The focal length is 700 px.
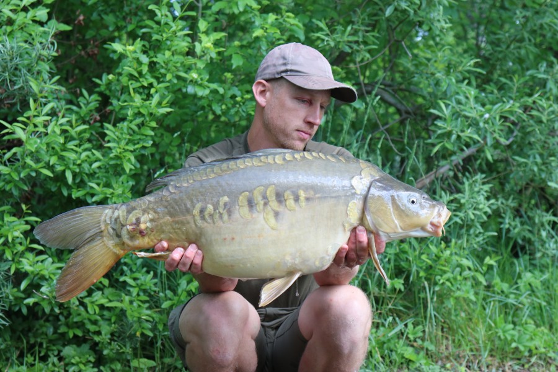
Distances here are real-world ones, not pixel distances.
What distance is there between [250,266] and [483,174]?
2.05 metres

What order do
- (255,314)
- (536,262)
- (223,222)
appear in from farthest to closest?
(536,262) > (255,314) > (223,222)

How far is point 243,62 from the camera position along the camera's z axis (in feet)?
10.6

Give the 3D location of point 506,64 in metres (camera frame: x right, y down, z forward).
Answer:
(1.27, -0.68, 3.89)

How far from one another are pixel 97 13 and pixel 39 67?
21.4 inches

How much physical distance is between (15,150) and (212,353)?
1.21 metres

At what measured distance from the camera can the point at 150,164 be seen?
128 inches

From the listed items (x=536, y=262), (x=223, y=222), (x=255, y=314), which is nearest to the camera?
(x=223, y=222)

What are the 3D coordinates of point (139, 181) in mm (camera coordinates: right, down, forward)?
(-668, -19, 3350)

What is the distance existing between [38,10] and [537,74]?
2.48 meters

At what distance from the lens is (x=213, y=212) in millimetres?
1979

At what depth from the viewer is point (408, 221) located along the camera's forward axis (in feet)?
6.54

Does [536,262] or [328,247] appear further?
[536,262]

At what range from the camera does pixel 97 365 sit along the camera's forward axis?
3.04m

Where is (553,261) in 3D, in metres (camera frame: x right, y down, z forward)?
(1.49, 0.41, 3.81)

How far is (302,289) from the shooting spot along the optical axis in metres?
2.57

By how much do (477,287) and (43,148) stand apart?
2.16 m

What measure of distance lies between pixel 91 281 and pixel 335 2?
217 cm

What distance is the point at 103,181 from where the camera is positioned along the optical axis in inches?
117

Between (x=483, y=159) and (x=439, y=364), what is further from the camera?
(x=483, y=159)

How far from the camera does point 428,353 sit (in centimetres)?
316

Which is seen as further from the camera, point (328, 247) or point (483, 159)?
point (483, 159)

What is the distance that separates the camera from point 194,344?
2254 mm
